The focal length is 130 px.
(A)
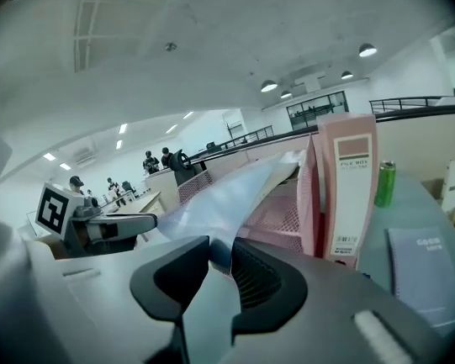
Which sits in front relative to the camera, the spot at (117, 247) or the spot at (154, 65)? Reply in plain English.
The spot at (117, 247) is in front.
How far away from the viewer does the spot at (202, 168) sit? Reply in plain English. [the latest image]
Estimated at 104.6 centimetres.
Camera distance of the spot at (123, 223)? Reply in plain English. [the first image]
It's 14.3 centimetres away.
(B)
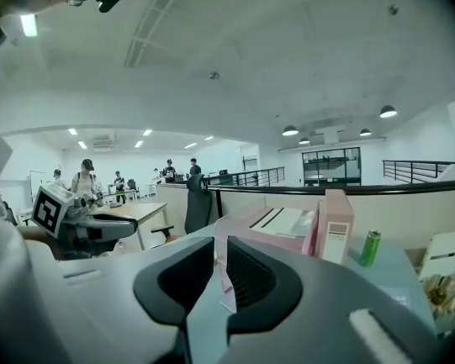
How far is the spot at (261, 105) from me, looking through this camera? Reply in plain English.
397.5 centimetres, roughly.
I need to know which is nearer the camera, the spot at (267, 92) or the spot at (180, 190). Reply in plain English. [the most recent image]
That's the spot at (180, 190).
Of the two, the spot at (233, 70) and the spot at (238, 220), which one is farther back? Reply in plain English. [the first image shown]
The spot at (233, 70) is deeper.
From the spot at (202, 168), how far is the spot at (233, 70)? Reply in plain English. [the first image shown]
Estimated: 420.2 centimetres.
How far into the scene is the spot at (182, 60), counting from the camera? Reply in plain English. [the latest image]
Roughly 194.7 centimetres.
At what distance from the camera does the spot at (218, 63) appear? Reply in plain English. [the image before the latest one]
281.8 centimetres.
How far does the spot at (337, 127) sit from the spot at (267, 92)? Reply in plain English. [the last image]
Approximately 397.3 centimetres.
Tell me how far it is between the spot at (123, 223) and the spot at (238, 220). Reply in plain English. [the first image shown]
Best guess: 16.1 centimetres.
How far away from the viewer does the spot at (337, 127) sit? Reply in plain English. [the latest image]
The camera is 442.9 centimetres from the spot at (337, 127).
